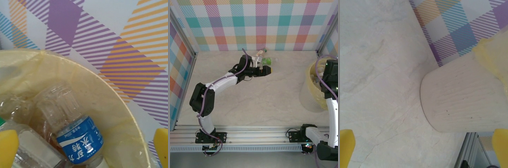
Prompt: If the hand keeps moving straight where it points, how far until the fingertips are level with the blue label near (78,138)?
Response: 7.1 cm

Prompt: What's the planar correction from the current tool axis to the blue label near (78,138)?
Response: left by 0.9 cm, then down by 8.0 cm

